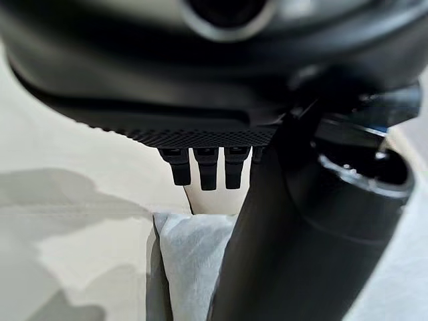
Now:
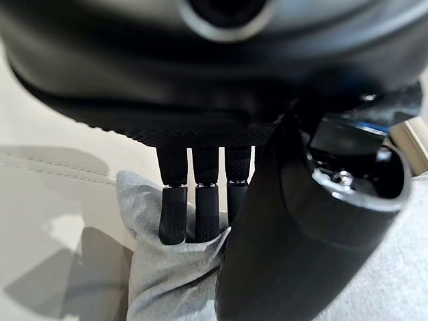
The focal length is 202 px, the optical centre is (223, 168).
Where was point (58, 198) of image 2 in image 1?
[129, 226]
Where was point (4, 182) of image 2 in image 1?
[97, 220]
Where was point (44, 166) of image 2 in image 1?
[117, 204]
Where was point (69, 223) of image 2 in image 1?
[138, 242]
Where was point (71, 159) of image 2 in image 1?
[130, 195]
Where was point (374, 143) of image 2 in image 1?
on the gripper
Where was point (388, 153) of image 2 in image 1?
on the gripper
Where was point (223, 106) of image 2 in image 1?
on the gripper
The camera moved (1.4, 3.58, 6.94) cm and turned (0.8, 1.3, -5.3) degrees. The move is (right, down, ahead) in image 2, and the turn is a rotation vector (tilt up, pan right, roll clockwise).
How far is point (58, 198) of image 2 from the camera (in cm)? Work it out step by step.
Match in image 1: (129, 226)
Lens distortion: small
Corrected for the turn = (129, 226) rotated by (-0.8, -1.3, 5.3) degrees = (118, 220)
Disparity in x = 118 - 58 = 60 px
Pixels from centre = 118 - 223 = -105 px
Depth = (focal length * move right - pixels from centre * move ahead) / disparity = (202 * 1.4 - (-105) * 6.94) / 60 = (282.8 - (-728.7)) / 60 = 1011.5 / 60 = 16.9 cm
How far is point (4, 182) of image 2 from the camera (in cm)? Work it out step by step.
Match in image 1: (97, 220)
Lens distortion: small
Corrected for the turn = (97, 220) rotated by (-0.8, -1.3, 5.3) degrees = (86, 212)
Disparity in x = 86 - 4 = 82 px
Pixels from centre = 86 - 223 = -137 px
Depth = (focal length * move right - pixels from centre * move ahead) / disparity = (202 * 1.4 - (-137) * 6.94) / 82 = (282.8 - (-950.78)) / 82 = 1233.58 / 82 = 15.0 cm
